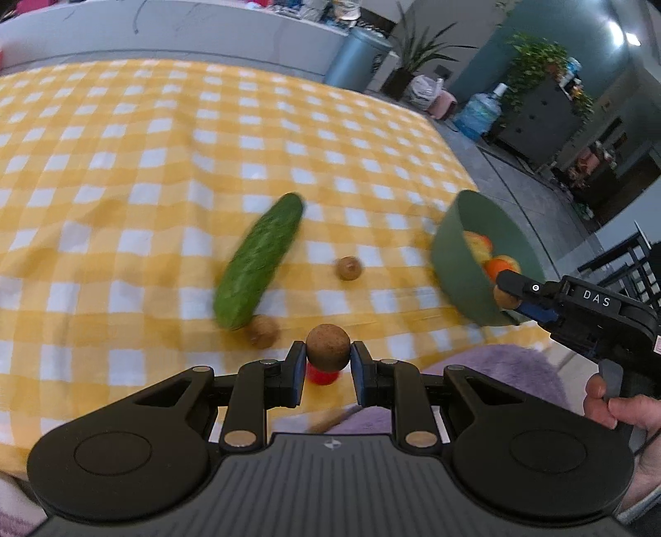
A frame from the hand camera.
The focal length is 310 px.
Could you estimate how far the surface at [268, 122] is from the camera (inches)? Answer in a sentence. The surface at [268, 122] sits about 15.8 inches away.
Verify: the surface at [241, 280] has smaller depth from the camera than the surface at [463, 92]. yes
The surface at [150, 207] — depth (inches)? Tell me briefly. 10.0 inches, roughly.
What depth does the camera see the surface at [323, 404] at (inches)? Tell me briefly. 9.5 inches, roughly.
